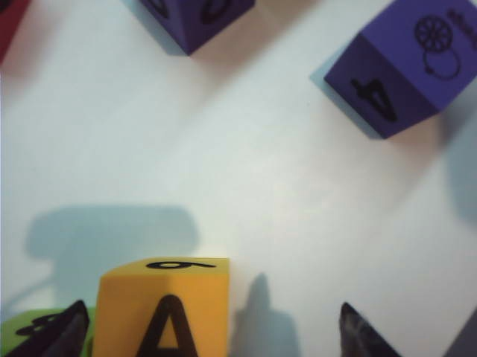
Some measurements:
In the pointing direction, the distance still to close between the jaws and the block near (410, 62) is 3.5 inches.
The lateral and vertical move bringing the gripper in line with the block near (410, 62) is 3.1 inches right and 2.1 inches up.
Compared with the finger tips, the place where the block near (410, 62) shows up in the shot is higher.
